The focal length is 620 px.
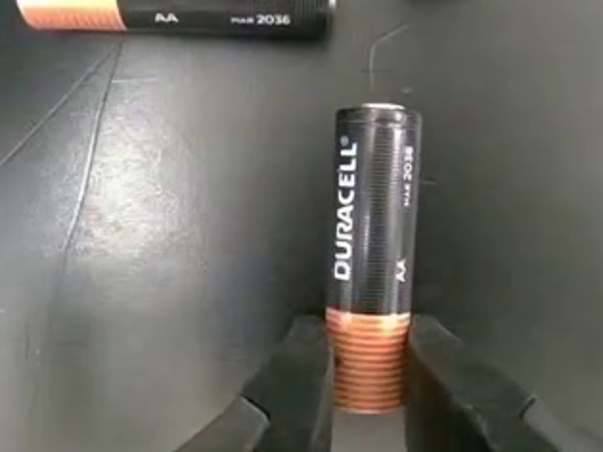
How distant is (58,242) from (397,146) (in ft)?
0.210

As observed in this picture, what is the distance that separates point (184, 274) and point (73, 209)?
23 mm

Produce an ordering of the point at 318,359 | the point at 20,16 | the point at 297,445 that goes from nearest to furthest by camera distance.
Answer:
the point at 297,445 < the point at 318,359 < the point at 20,16

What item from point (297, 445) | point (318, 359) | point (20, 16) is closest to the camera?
point (297, 445)

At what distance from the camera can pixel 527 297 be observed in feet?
0.373

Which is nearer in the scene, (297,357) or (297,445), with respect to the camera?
(297,445)

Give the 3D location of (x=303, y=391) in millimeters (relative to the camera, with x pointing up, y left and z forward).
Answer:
(-20, 0, 75)

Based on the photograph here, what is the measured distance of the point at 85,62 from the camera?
0.111 meters

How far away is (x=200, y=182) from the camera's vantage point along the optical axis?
0.369 ft

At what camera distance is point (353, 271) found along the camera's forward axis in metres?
0.095

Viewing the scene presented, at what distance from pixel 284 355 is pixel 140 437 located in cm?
4.6

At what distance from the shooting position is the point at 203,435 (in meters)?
0.065

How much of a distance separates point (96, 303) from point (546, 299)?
8.3 centimetres

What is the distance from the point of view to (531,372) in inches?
4.52

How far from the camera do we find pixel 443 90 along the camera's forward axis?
111 millimetres

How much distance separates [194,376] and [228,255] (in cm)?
2.4

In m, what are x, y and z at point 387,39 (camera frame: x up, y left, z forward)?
(0.033, -0.015, 0.110)

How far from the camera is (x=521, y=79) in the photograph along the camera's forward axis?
4.34 inches

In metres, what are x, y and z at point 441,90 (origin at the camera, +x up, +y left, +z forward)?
(0.024, -0.025, 0.111)

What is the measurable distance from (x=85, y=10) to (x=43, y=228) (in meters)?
0.039

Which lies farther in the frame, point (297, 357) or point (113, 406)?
point (113, 406)

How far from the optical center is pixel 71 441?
0.384 feet

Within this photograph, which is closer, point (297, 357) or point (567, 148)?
point (297, 357)
